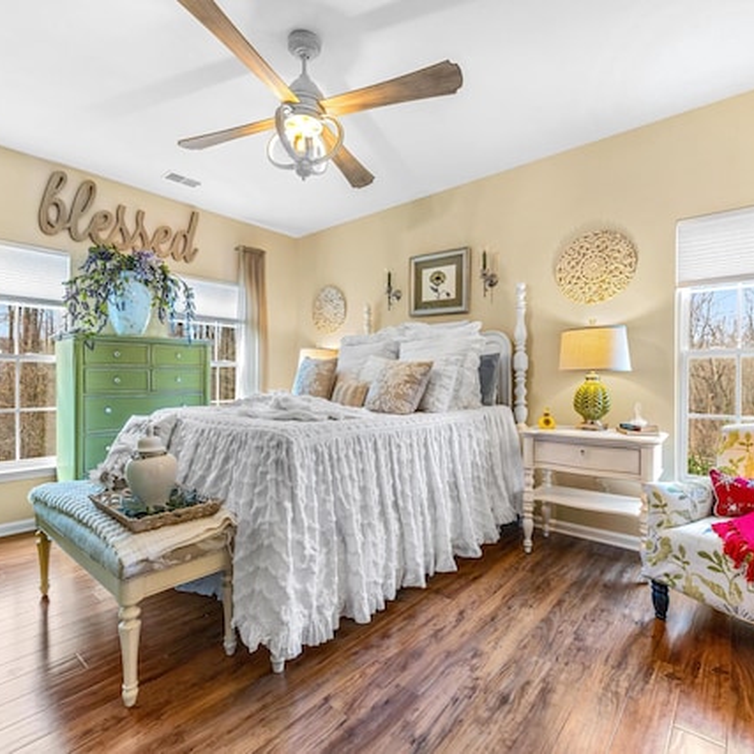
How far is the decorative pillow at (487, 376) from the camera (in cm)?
341.2
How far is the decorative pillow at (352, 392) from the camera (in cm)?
316.6
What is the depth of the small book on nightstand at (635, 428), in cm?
283.8
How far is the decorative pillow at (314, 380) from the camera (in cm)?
346.9
